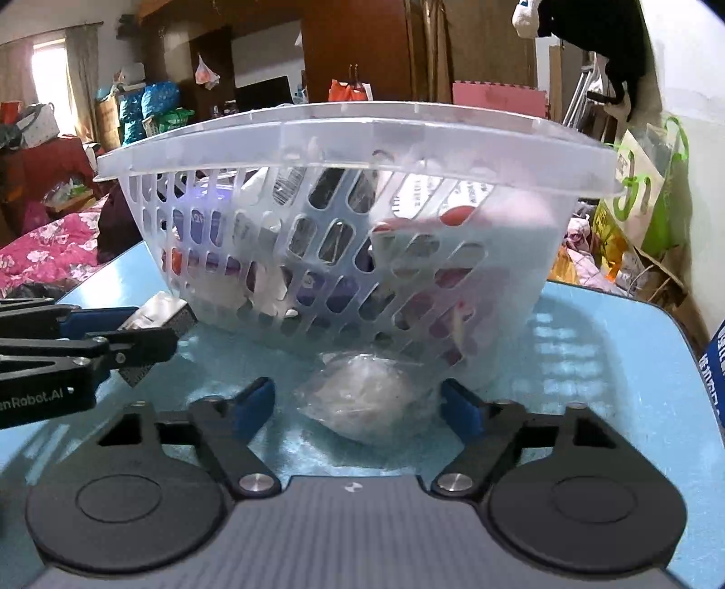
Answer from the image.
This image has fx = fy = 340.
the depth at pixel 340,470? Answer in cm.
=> 13.5 cm
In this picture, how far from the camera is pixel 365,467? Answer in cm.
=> 13.6 cm
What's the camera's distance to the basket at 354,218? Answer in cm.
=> 12.6 cm
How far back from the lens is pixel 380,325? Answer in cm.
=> 15.6 cm
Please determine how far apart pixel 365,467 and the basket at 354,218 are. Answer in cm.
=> 10.4 cm
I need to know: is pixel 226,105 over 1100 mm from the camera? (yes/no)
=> yes
